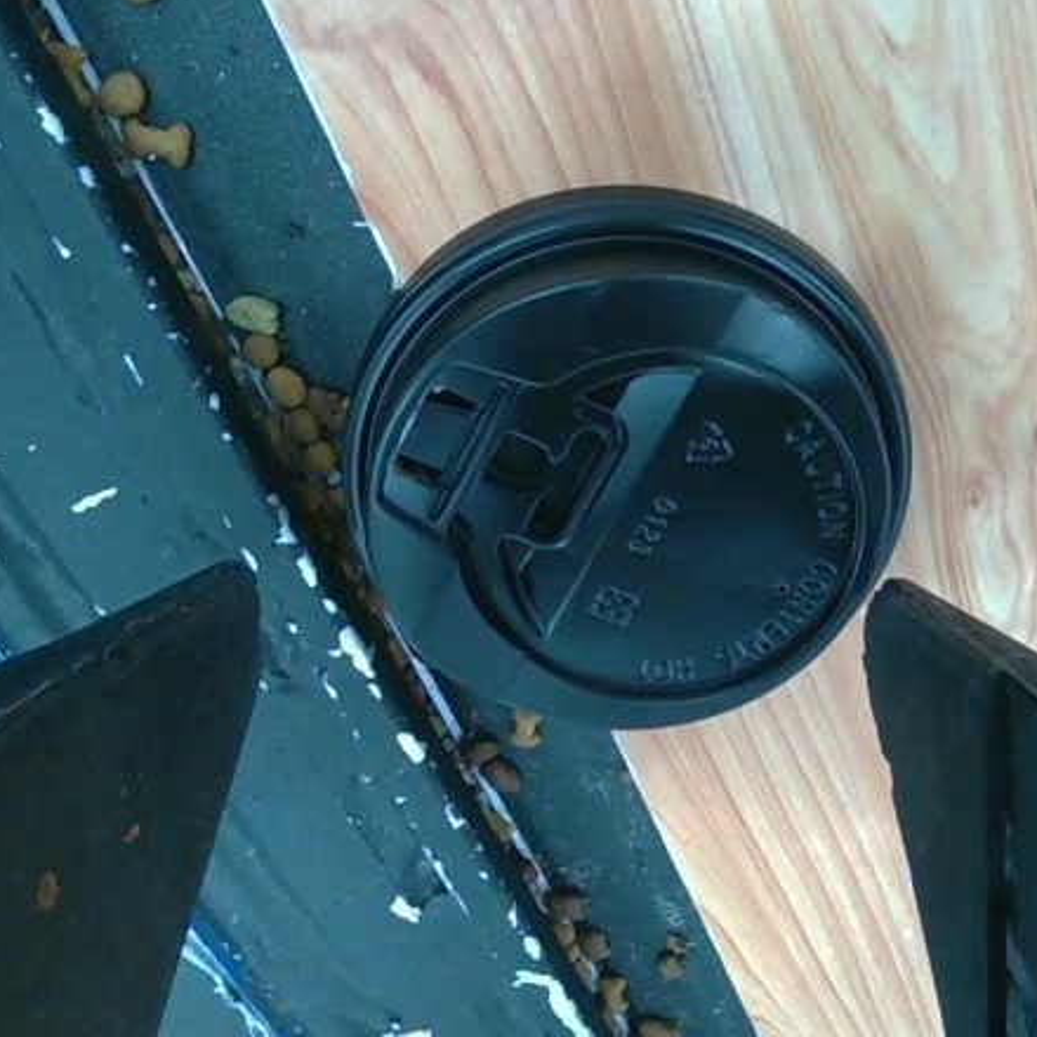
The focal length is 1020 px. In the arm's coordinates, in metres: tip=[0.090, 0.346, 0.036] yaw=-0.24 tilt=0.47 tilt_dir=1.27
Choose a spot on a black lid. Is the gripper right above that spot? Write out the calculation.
Black lid: at (628, 418)
Where the gripper would land: (559, 587)
Gap right in the image ≈ 0.010 m
Gap up in the image ≈ 0.031 m
Image right, in the arm's axes = (cos(yaw), sin(yaw)) = (cos(-0.24), sin(-0.24)) = (0.971, -0.238)
Image up, in the arm's axes = (-sin(yaw), cos(yaw)) = (0.238, 0.971)
Move = gap right * image right + gap up * image up = 0.010 * (0.971, -0.238) + 0.031 * (0.238, 0.971) = (0.017, 0.028) m
Target = tip + move = (0.090, 0.346) + (0.017, 0.028) = (0.107, 0.374) m
Length of the move = sqrt(0.017^2 + 0.028^2) = 0.033 m
Lined up (within 0.02 m)? 0.033 >= 0.02, so no
